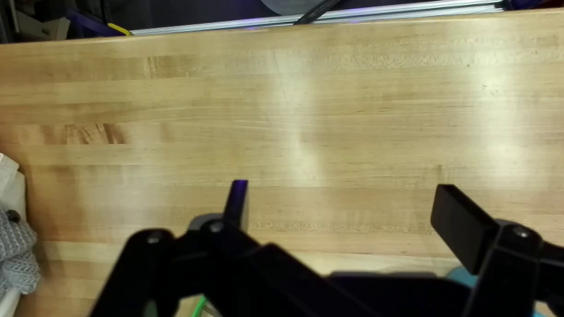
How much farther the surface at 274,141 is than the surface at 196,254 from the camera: 0.29 m.
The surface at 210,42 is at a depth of 0.40 m.
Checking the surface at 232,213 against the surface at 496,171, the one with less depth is the surface at 232,213.
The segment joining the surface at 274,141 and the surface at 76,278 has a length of 0.34 m.
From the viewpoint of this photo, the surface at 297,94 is 0.39 m away.
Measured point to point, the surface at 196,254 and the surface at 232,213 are 0.02 m apart.
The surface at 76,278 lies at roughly 0.47 m from the camera.
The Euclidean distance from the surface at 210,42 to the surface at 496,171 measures 0.35 m.
